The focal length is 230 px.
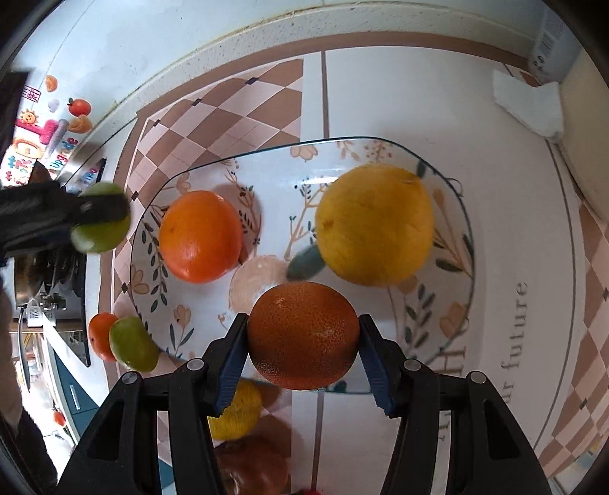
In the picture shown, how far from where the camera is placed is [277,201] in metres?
0.17

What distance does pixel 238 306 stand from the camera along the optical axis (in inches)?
6.70

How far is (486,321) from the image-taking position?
0.12 meters

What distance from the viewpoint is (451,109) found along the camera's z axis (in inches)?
5.59

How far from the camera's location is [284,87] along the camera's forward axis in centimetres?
19.2

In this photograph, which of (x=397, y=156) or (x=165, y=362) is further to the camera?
(x=165, y=362)

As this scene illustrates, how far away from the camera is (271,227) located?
0.556 ft

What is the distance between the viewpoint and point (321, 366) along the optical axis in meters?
0.09

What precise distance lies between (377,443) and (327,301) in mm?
140

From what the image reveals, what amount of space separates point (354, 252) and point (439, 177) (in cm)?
7.7

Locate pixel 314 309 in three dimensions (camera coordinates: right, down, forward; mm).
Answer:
(5, 20, 90)

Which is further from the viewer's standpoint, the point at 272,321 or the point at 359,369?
the point at 359,369

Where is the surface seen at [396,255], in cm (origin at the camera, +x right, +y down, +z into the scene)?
(3.8, -0.1, 9.1)

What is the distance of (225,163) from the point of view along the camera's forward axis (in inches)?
6.53

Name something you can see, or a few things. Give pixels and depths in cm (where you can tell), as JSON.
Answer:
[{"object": "dark orange", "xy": [303, 335], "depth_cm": 8.6}, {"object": "lime", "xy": [133, 345], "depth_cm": 16.8}, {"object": "yellow fruit", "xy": [238, 413], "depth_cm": 12.4}, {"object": "lemon", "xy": [375, 224], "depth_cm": 8.9}, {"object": "small orange fruit", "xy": [100, 335]}, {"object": "plate", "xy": [466, 228], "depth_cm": 11.0}]

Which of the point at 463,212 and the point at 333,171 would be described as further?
the point at 333,171

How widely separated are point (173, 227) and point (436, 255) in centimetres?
16.5

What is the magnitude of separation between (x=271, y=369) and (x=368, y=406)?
0.10 metres
